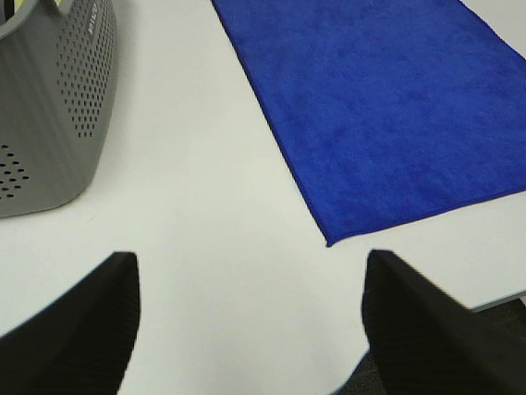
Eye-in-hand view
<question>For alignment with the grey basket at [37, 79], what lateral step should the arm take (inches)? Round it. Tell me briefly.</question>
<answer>Something like 6 inches to the left.</answer>
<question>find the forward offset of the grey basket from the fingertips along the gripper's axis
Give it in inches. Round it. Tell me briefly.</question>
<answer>That'd be 10 inches.</answer>
